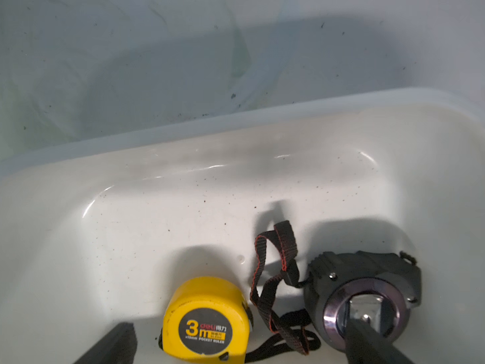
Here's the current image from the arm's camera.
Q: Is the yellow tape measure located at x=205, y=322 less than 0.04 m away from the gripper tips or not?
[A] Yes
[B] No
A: B
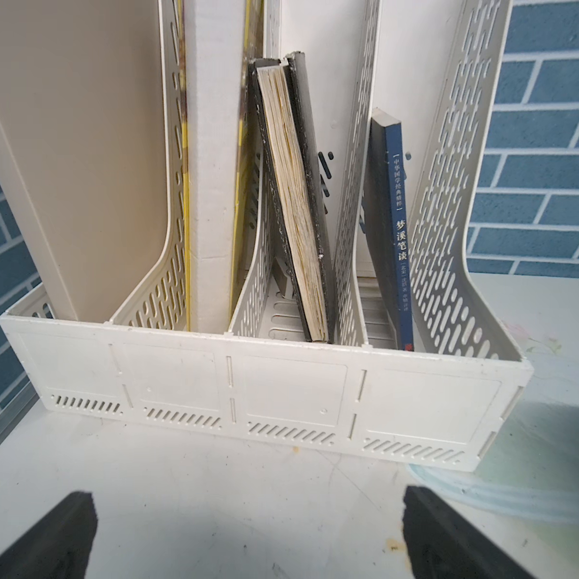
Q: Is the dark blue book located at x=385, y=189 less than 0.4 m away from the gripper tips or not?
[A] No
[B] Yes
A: B
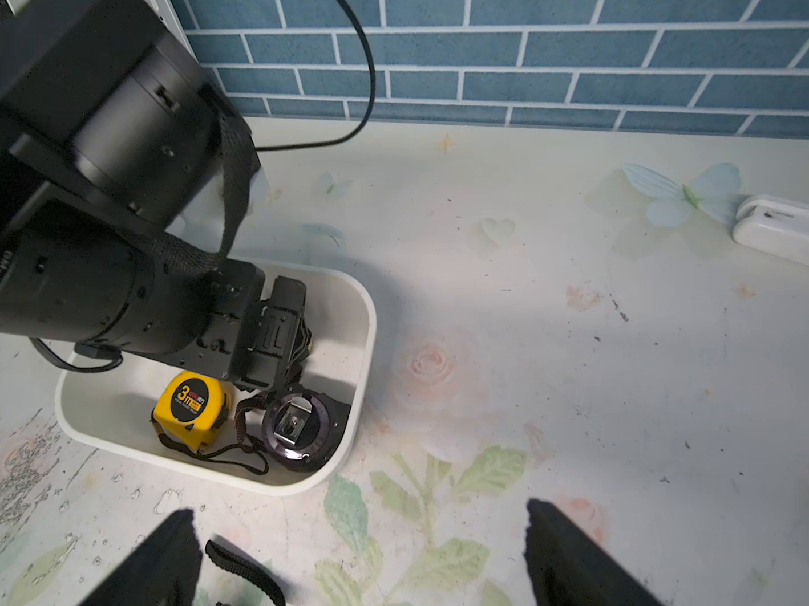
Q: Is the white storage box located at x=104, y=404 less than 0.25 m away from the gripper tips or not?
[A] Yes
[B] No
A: B
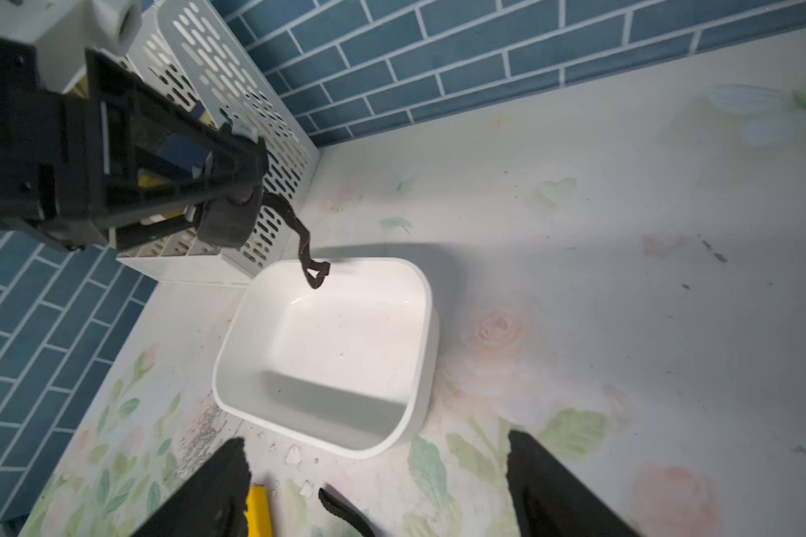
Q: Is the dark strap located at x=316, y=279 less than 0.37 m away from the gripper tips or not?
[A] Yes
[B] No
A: A
